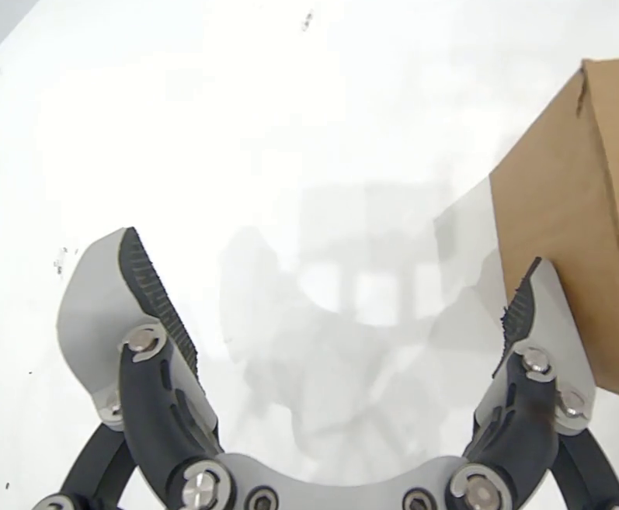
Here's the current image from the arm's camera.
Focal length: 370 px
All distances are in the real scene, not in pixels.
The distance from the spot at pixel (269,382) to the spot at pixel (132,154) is 132 millimetres.
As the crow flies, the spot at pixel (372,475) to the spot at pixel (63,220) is 193 millimetres.
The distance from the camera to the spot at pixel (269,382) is 167 millimetres.
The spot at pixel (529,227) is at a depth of 122 millimetres.
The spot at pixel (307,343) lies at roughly 165 millimetres from the camera.
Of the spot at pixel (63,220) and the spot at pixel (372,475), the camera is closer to the spot at pixel (372,475).
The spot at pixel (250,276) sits 174 millimetres from the camera.
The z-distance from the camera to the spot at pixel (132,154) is 193 millimetres.
